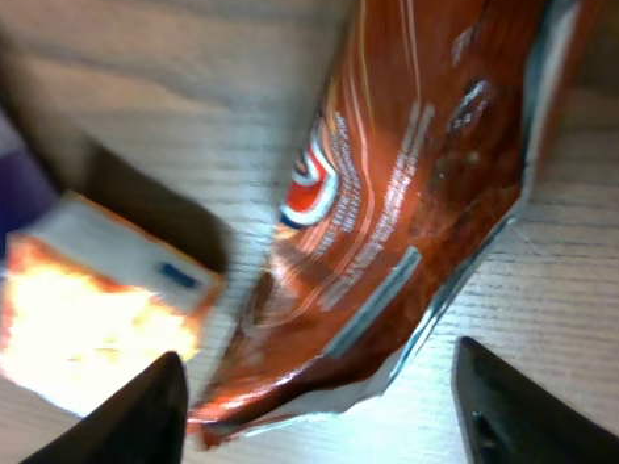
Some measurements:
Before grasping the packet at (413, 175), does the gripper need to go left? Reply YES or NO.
NO
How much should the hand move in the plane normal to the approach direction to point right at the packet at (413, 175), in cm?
2.3 cm right and 4.3 cm up
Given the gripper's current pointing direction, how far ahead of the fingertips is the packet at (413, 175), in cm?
Roughly 1.7 cm
